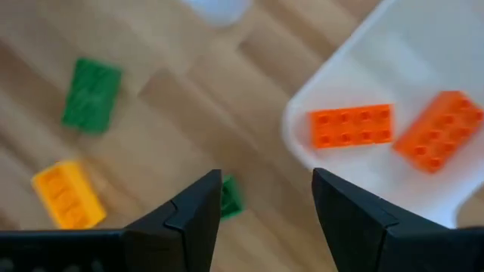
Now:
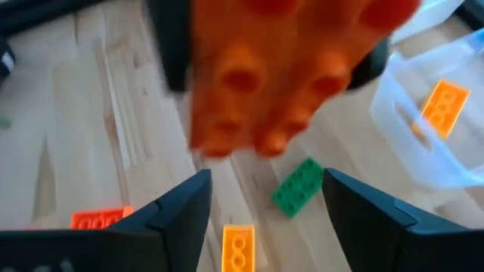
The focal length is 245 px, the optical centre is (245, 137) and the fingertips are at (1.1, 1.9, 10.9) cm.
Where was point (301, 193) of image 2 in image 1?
[86, 102]
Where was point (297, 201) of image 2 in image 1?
[86, 112]
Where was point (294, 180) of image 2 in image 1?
[75, 90]
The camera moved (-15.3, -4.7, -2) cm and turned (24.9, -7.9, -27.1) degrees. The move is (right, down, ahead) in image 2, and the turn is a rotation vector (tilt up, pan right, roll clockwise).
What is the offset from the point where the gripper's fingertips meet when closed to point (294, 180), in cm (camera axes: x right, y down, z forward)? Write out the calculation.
Match in image 1: (75, 90)
Lens distortion: small
Corrected for the turn = (75, 90) rotated by (-24.9, 7.9, 27.1) degrees = (138, 136)
Disparity in x = 138 − 294 = -156 px
Pixels from centre = 138 − 245 = -107 px
Depth = (focal length × move right − pixels from centre × move ahead) / disparity = (245 × (-15.3) − (-107) × (-2)) / (-156) = (-3748.5 − 214) / (-156) = -3962.5 / (-156) = 25.4 cm
Right of the camera = (x − centre x) × depth / focal length = (294 − 245) × 25.4 / 245 = 5.1 cm
Down from the camera = (y − centre y) × depth / focal length = (180 − 137) × 25.4 / 245 = 4.5 cm
Offset = (right, down, depth) − fingertips = (5.1, 4.5, 25.4) − (1.1, 1.9, 10.9) = (4.0, 2.6, 14.5) cm
Between the fingers? no
